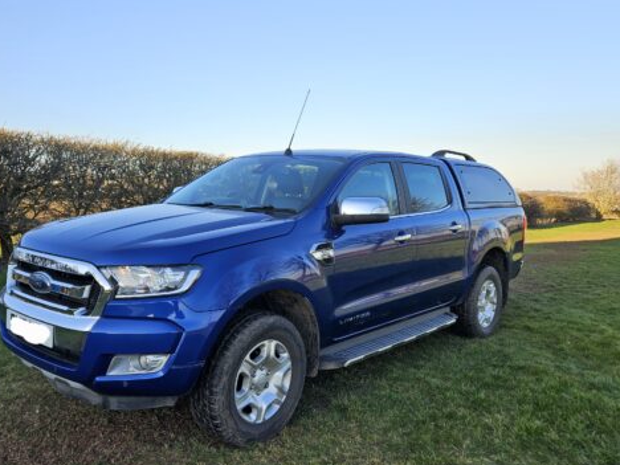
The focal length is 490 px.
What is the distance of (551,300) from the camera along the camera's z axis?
727 cm

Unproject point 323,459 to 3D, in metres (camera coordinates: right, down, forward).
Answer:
(0.08, 1.30, 2.77)

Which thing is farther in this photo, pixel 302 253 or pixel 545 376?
pixel 545 376

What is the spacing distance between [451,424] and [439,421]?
0.08 m

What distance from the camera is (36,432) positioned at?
291 centimetres

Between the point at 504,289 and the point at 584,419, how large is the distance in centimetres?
246

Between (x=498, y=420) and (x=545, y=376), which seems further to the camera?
(x=545, y=376)

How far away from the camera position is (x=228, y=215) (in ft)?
10.9

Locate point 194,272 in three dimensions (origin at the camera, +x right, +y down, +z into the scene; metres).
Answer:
(-0.63, 0.22, 2.61)

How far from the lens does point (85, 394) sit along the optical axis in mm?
2534

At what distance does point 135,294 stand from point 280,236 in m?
0.96

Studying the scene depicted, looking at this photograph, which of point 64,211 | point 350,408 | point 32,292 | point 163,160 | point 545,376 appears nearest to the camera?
point 32,292

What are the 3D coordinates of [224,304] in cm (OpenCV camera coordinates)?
(-47, 39, 266)

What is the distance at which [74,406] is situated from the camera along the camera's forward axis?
3240 millimetres

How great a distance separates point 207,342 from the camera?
2591mm

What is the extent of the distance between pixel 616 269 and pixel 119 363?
10.6 meters

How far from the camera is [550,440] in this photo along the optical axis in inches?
121

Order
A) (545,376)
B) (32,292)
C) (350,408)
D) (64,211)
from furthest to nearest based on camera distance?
(64,211) > (545,376) > (350,408) > (32,292)

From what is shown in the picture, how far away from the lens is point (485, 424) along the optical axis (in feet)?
10.6

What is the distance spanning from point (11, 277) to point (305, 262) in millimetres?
1893

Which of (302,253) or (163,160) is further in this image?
(163,160)

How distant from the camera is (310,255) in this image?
10.5 feet

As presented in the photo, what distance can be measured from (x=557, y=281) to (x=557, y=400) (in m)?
5.73
